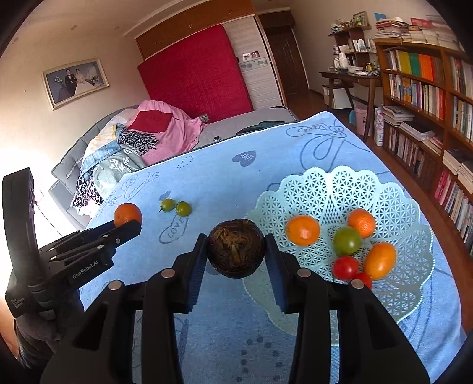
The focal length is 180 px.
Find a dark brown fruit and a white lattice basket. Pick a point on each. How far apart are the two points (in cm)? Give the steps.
Dark brown fruit: at (235, 242), depth ≈ 11.1 cm
White lattice basket: at (324, 196), depth ≈ 23.4 cm
Gap in the image plane ≈ 12.8 cm
Depth gap = 23.4 − 11.1 = 12.3 cm
Total distance = √(gap in the image plane² + depth gap²) = √(12.8² + 12.3²) = 17.8 cm
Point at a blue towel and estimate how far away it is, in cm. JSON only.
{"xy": [229, 340], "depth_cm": 15.7}
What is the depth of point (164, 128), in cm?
170.8
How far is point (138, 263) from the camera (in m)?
0.288
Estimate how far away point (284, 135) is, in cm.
47.1
